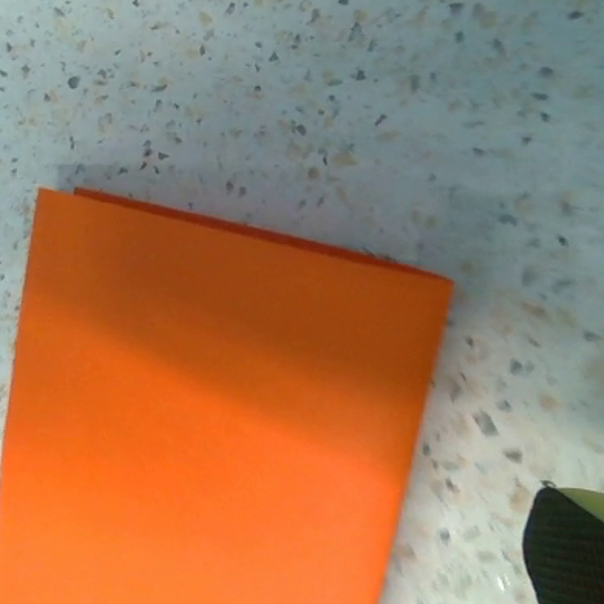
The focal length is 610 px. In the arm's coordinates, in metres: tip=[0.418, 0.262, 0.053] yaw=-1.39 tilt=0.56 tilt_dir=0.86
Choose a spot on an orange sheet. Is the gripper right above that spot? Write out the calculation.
Orange sheet: pixel (210, 445)
Spot straight below the gripper: (296, 456)
Error right in the image ~ -0.019 m
Error up in the image ~ 0.000 m
Image right, in the arm's axes = (cos(yaw), sin(yaw)) = (cos(-1.39), sin(-1.39)) = (0.180, -0.984)
Image up, in the arm's axes = (-sin(yaw), cos(yaw)) = (0.984, 0.180)
Move = error right * image right + error up * image up = -0.019 * (0.180, -0.984) + 0.000 * (0.984, 0.180) = (-0.003, 0.019) m
Goal = tip + move = (0.418, 0.262) + (-0.003, 0.019) = (0.415, 0.281) m
Length of the move = sqrt((-0.003)**2 + 0.019**2) = 0.019 m
Lined up (within 0.02 m)? 0.019 < 0.02, so yes
